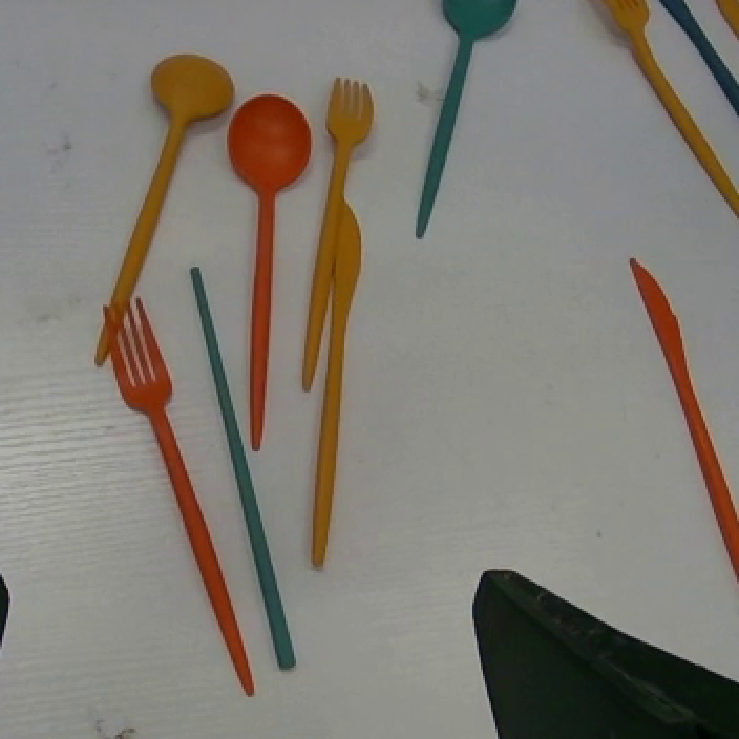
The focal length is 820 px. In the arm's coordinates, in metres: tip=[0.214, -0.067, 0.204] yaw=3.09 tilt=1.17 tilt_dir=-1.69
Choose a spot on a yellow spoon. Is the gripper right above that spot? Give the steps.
Yellow spoon: at (189, 85)
Going straight down, the gripper lands at: (175, 664)
Error right in the image ≈ -0.005 m
Error up in the image ≈ 0.275 m
Image right, in the arm's axes = (cos(yaw), sin(yaw)) = (cos(3.09), sin(3.09)) = (-0.999, 0.052)
Image up, in the arm's axes = (-sin(yaw), cos(yaw)) = (-0.052, -0.999)
Move = error right × image right + error up × image up = -0.005 × (-0.999, 0.052) + 0.275 × (-0.052, -0.999) = (-0.009, -0.275) m
New position = tip + move = (0.214, -0.067) + (-0.009, -0.275) = (0.205, -0.342) m
Length of the move = √((-0.009)² + (-0.275)²) = 0.275 m
Lined up (within 0.02 m)? 0.275 ≥ 0.02, so no
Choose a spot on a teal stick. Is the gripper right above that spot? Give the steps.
Teal stick: at (273, 609)
Going straight down, the gripper lands at: (175, 664)
Error right in the image ≈ 0.041 m
Error up in the image ≈ 0.024 m
Image right, in the arm's axes = (cos(yaw), sin(yaw)) = (cos(3.09), sin(3.09)) = (-0.999, 0.052)
Image up, in the arm's axes = (-sin(yaw), cos(yaw)) = (-0.052, -0.999)
Move = error right × image right + error up × image up = 0.041 × (-0.999, 0.052) + 0.024 × (-0.052, -0.999) = (-0.042, -0.022) m
New position = tip + move = (0.214, -0.067) + (-0.042, -0.022) = (0.172, -0.089) m
Length of the move = √((-0.042)² + (-0.022)²) = 0.047 m
Lined up (within 0.02 m)? 0.047 ≥ 0.02, so no
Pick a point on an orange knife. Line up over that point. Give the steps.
Orange knife: at (658, 305)
Going straight down, the gripper lands at: (175, 664)
Error right in the image ≈ 0.240 m
Error up in the image ≈ 0.186 m
Image right, in the arm's axes = (cos(yaw), sin(yaw)) = (cos(3.09), sin(3.09)) = (-0.999, 0.052)
Image up, in the arm's axes = (-sin(yaw), cos(yaw)) = (-0.052, -0.999)
Move = error right × image right + error up × image up = 0.240 × (-0.999, 0.052) + 0.186 × (-0.052, -0.999) = (-0.249, -0.173) m
New position = tip + move = (0.214, -0.067) + (-0.249, -0.173) = (-0.035, -0.240) m
Length of the move = √((-0.249)² + (-0.173)²) = 0.303 m
Lined up before the move (within 0.02 m)? 0.303 ≥ 0.02, so no
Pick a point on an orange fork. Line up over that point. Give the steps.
Orange fork: at (139, 364)
Going straight down, the gripper lands at: (175, 664)
Error right in the image ≈ -0.021 m
Error up in the image ≈ 0.130 m
Image right, in the arm's axes = (cos(yaw), sin(yaw)) = (cos(3.09), sin(3.09)) = (-0.999, 0.052)
Image up, in the arm's axes = (-sin(yaw), cos(yaw)) = (-0.052, -0.999)
Move = error right × image right + error up × image up = -0.021 × (-0.999, 0.052) + 0.130 × (-0.052, -0.999) = (0.014, -0.131) m
New position = tip + move = (0.214, -0.067) + (0.014, -0.131) = (0.228, -0.198) m
Length of the move = √(0.014² + (-0.131)²) = 0.132 m
Lined up before the move (within 0.02 m)? 0.132 ≥ 0.02, so no
